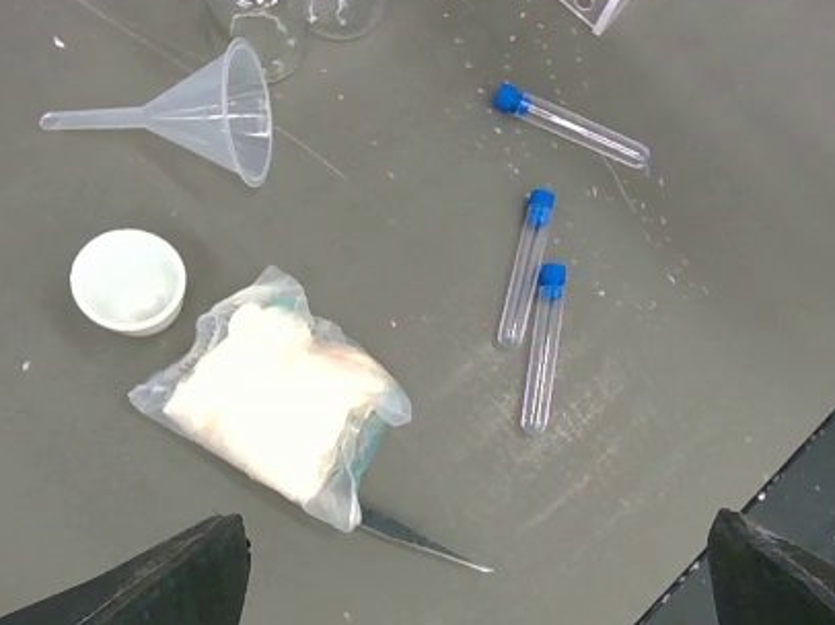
<question>how far is the funnel at (214, 112) in front of gripper along the direction its pointing
(in centimetres) Just the number.</question>
<answer>24.2</answer>
<question>Is the small white round dish at (126, 276) left or right of the robot hand?</question>
<answer>left</answer>
<question>How much left-right adjustment before the fingers are lined up with the funnel at (214, 112) (centimetres)? Just the number. Use signs: + is right.</question>
<answer>-11.2</answer>
<question>would 14 cm of forward travel leave the gripper short of the small white round dish at (126, 276)
Answer yes or no.</question>
<answer>Yes</answer>
